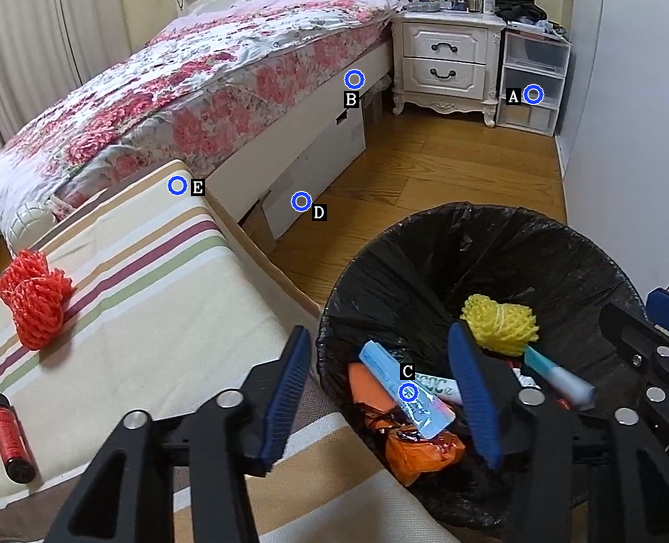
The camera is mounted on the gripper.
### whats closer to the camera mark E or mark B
mark E

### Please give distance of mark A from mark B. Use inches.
35.2

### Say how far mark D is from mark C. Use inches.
40.4

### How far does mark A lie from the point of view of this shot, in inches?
49.4

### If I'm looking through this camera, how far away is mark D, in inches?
46.0

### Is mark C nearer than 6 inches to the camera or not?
no

